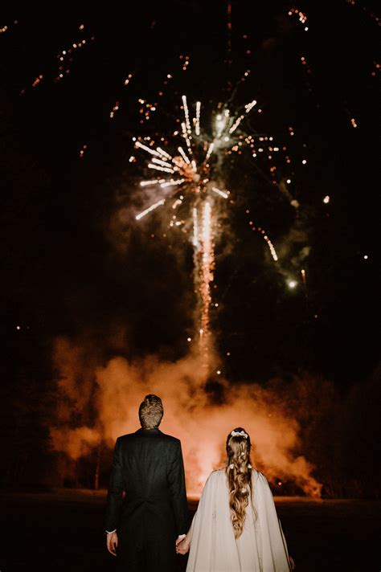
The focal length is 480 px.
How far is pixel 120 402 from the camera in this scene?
2581 centimetres

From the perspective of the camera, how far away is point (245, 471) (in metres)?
3.39

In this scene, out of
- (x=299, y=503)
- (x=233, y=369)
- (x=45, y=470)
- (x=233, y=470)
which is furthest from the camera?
(x=233, y=369)

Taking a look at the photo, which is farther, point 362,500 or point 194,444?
point 194,444

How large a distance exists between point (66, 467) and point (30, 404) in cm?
570

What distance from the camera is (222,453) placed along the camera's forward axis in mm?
24875

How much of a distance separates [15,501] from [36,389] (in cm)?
845

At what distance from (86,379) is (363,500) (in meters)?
14.8

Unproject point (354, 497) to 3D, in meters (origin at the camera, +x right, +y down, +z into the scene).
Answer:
(7.67, 9.89, 22.17)

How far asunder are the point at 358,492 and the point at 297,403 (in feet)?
17.9

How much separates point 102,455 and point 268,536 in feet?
80.6

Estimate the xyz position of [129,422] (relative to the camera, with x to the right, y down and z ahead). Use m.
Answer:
(-3.23, 7.29, 25.28)

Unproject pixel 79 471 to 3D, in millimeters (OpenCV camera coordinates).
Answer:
(-5976, 10018, 25688)

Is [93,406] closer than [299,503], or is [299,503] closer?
[299,503]

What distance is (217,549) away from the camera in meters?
3.30

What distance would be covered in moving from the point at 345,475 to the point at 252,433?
5210 millimetres

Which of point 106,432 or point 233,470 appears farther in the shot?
point 106,432

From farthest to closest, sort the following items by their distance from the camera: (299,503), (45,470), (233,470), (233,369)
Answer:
(233,369)
(45,470)
(299,503)
(233,470)

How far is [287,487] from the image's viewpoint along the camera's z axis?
957 inches

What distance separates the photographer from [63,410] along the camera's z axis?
24.1 meters

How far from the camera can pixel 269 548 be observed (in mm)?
3266

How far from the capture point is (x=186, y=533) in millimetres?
3605

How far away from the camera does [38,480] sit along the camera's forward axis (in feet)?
77.7
